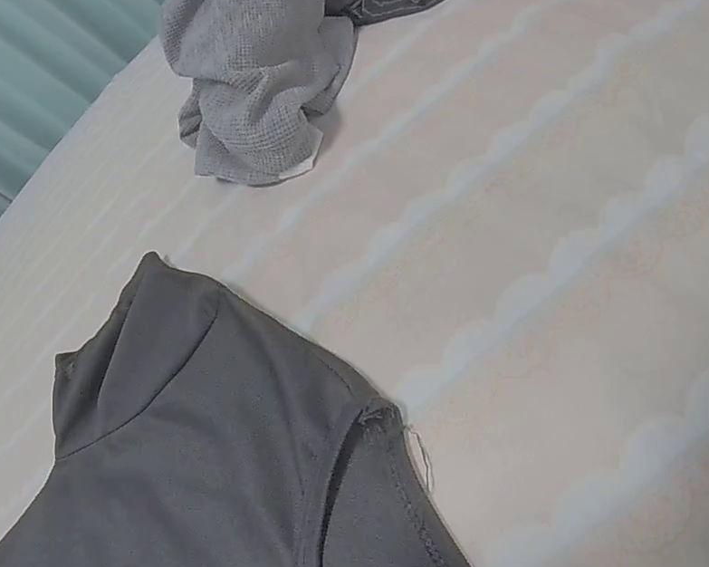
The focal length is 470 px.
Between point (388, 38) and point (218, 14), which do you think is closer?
point (218, 14)

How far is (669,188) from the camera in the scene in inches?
7.40

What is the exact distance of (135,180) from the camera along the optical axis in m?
0.51

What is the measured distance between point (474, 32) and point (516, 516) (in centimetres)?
30.5

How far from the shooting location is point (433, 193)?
252 mm

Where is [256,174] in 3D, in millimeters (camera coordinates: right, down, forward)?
(-65, -77, 328)

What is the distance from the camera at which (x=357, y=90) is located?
1.153ft

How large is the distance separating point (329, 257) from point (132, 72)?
2.974 ft

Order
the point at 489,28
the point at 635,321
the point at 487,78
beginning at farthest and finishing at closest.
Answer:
the point at 489,28 > the point at 487,78 > the point at 635,321

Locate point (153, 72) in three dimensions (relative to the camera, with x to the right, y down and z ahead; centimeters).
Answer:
(-33.7, -39.0, 78.7)

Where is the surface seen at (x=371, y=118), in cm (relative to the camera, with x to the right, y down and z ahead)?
(1.3, -11.0, 32.0)

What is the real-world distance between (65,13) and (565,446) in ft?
5.09

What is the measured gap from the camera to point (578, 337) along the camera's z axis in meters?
0.17

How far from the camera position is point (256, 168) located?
12.68 inches

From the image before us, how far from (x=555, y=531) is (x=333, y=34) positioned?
15.14 inches

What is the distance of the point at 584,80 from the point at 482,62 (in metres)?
0.07

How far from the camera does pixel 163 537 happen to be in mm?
203

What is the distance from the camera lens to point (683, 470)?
0.426 ft

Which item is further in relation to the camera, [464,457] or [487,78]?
[487,78]

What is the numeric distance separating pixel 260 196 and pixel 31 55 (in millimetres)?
1327

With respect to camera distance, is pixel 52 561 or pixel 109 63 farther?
pixel 109 63

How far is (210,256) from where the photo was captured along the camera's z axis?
0.33 metres

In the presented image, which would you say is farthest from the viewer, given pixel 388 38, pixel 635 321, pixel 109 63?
pixel 109 63
